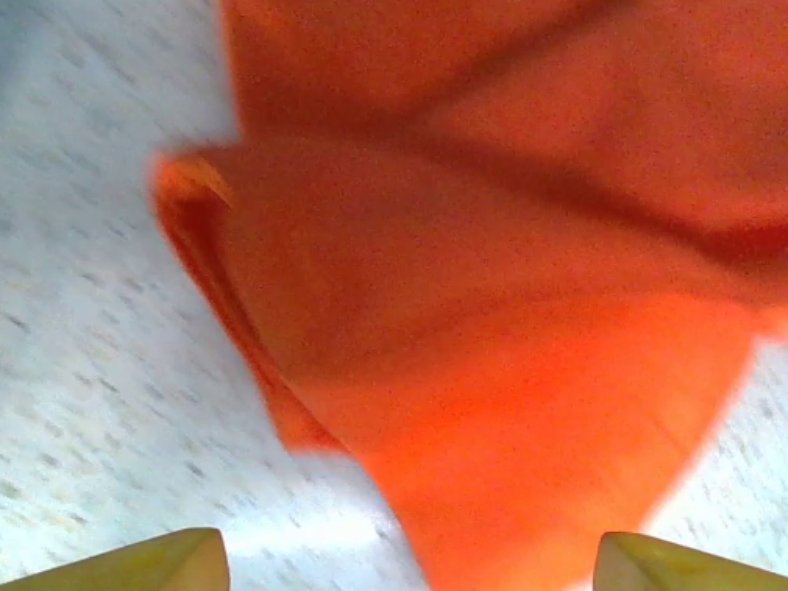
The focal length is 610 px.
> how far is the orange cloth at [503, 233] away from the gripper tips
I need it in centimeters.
I estimate 9.2 cm.
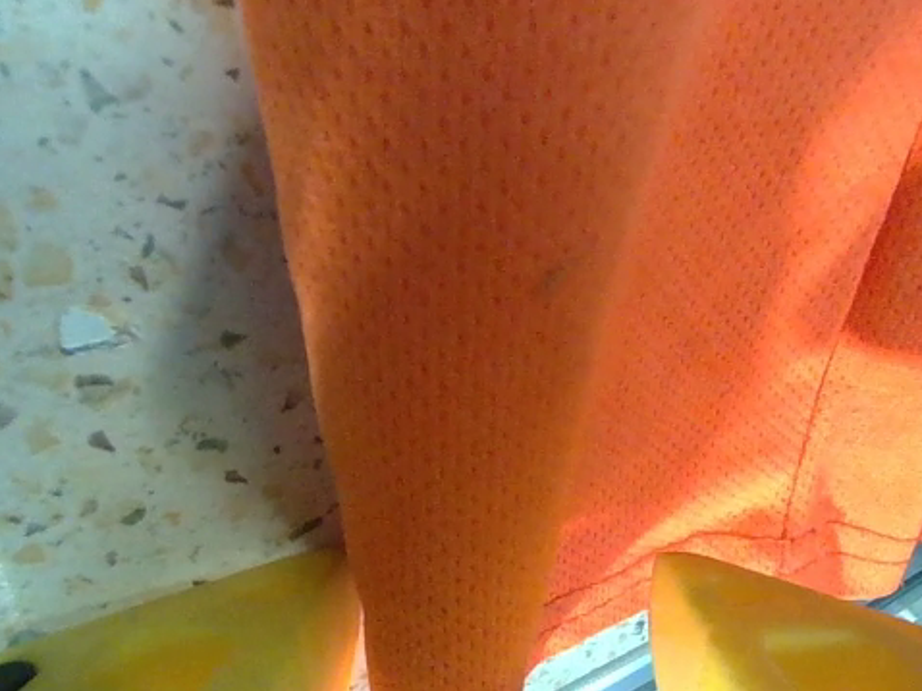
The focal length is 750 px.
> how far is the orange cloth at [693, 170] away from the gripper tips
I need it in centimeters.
I estimate 5.5 cm.
